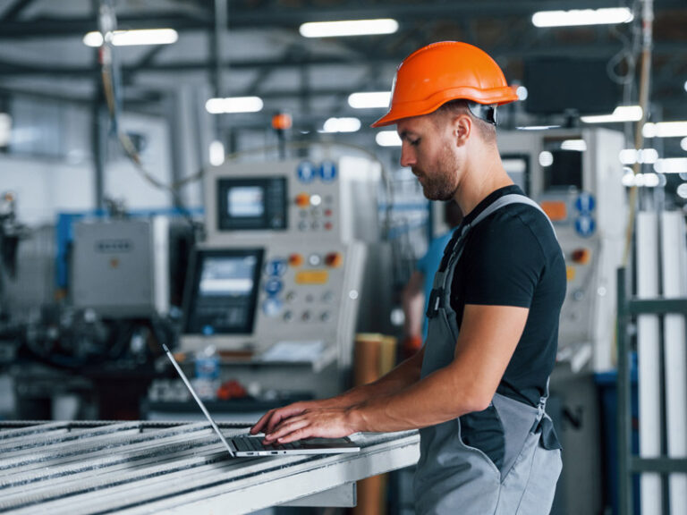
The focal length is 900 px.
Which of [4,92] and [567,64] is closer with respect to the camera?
[567,64]

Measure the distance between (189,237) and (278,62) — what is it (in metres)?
7.86

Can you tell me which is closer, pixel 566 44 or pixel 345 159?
pixel 345 159

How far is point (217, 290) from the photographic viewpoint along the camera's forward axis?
4.56 meters

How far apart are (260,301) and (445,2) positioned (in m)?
5.67

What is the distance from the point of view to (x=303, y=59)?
506 inches

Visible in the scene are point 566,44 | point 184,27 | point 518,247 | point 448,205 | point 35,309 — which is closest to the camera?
point 518,247

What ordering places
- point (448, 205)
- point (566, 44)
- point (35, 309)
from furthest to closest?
point (566, 44) > point (35, 309) > point (448, 205)

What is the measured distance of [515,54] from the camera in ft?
37.2

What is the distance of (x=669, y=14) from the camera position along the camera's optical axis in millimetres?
13328

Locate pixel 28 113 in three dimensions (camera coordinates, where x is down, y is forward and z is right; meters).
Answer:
(-2.26, 14.20, -4.97)

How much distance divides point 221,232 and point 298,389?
0.95 metres

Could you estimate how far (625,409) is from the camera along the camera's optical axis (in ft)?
8.63

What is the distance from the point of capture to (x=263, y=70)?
1529cm

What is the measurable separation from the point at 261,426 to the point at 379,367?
2610mm

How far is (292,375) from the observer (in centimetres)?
432

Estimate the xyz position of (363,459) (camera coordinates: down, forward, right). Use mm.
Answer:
(368, 1643, 37)

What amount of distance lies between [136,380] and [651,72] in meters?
11.7

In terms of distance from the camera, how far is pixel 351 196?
4738mm

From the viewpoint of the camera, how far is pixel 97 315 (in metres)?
5.17

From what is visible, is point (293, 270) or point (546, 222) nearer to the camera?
point (546, 222)

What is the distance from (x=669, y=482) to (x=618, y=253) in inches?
84.8

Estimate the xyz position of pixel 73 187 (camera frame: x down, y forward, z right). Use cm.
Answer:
(-119, 1525, -457)
